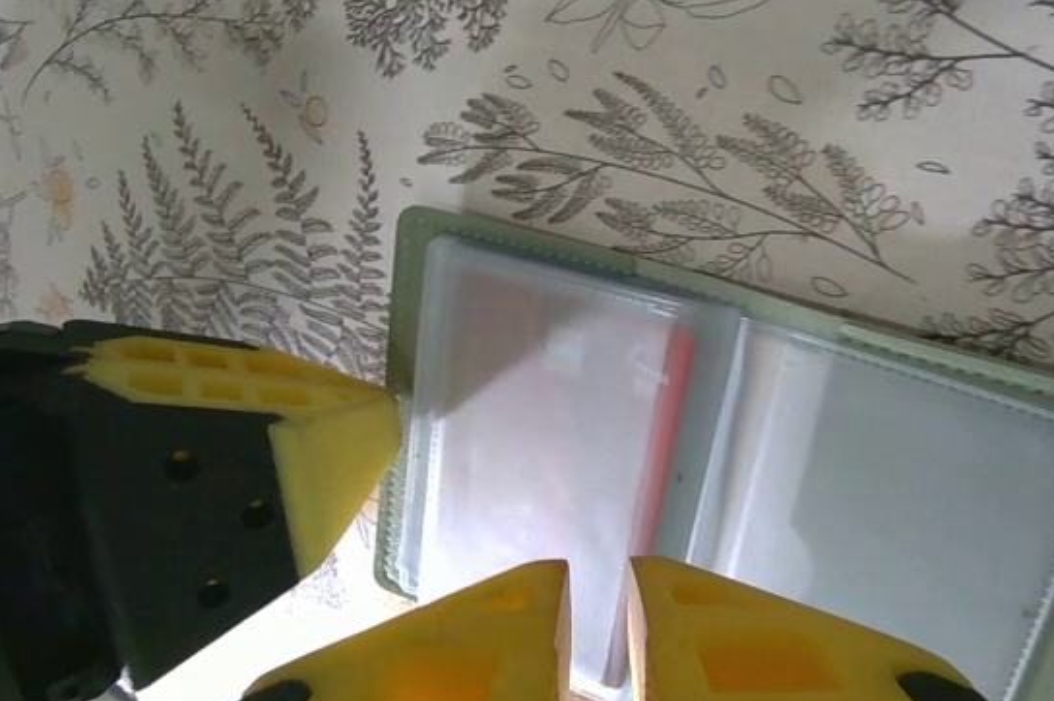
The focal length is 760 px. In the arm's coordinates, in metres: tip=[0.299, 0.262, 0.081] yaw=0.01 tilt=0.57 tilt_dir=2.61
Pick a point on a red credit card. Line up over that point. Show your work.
Red credit card: at (673, 396)
Going straight down, the gripper lands at: (747, 448)
Offset right in the picture: about -0.013 m
Offset up in the picture: about 0.009 m
Picture right, in the arm's axes = (cos(yaw), sin(yaw)) = (cos(0.01), sin(0.01)) = (1.000, 0.010)
Picture up, in the arm's axes = (-sin(yaw), cos(yaw)) = (-0.010, 1.000)
Move = offset right * picture right + offset up * picture up = -0.013 * (1.000, 0.010) + 0.009 * (-0.010, 1.000) = (-0.013, 0.009) m
New position = tip + move = (0.299, 0.262) + (-0.013, 0.009) = (0.286, 0.271) m
Length of the move = sqrt((-0.013)^2 + 0.009^2) = 0.016 m
Lined up before moving (within 0.02 m)? 0.016 < 0.02, so yes
